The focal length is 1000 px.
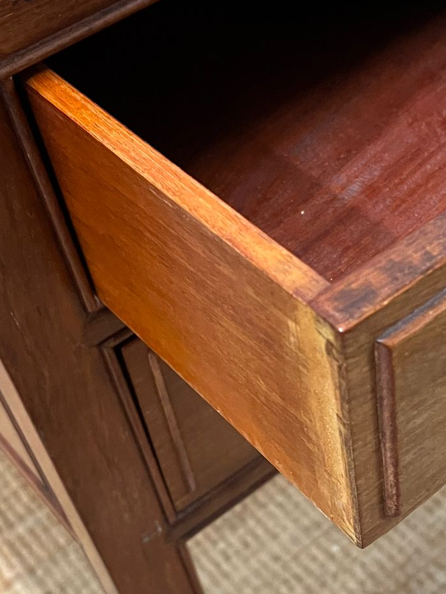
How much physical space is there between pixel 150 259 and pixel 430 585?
0.62 metres

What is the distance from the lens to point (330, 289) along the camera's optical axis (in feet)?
0.87

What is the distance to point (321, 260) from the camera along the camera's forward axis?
0.42 m

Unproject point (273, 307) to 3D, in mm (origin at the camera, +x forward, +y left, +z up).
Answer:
(279, -14, -3)

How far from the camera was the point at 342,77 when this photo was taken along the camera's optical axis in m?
0.50

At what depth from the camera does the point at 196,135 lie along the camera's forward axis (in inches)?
18.7

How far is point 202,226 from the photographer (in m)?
0.29

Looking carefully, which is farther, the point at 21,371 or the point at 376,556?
the point at 376,556

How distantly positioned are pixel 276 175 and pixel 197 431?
5.6 inches

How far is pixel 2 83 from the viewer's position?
0.34m

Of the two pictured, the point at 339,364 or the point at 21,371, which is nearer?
the point at 339,364

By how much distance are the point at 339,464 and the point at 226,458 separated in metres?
0.24

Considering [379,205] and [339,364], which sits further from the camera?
[379,205]

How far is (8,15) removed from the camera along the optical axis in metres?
0.32

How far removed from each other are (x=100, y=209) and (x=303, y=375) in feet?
0.34

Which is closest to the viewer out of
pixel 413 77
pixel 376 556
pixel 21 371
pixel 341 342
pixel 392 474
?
pixel 341 342

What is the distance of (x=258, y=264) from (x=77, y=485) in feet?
0.75

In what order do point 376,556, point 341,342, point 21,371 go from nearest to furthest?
point 341,342 < point 21,371 < point 376,556

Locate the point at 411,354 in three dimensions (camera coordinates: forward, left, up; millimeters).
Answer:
(277, -53, -16)

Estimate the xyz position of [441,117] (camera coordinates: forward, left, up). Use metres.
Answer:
(0.47, -0.10, 0.08)

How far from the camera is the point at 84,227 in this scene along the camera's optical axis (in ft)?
1.24

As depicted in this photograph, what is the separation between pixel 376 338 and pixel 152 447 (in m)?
0.25

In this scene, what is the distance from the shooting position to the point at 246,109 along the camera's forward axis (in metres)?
0.49
